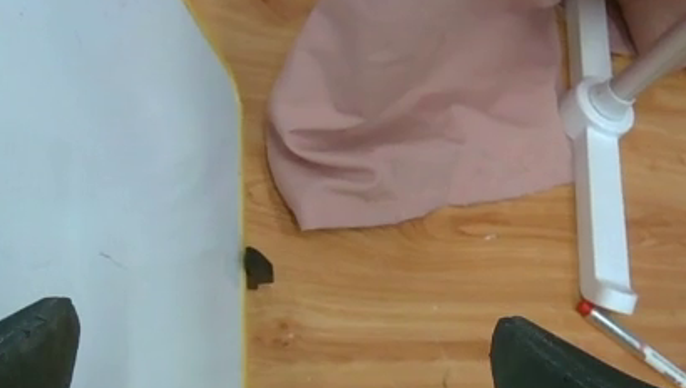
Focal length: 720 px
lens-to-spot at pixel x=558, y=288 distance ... 535 mm
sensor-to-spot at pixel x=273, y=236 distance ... 467 mm
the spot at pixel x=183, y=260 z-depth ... 338 mm
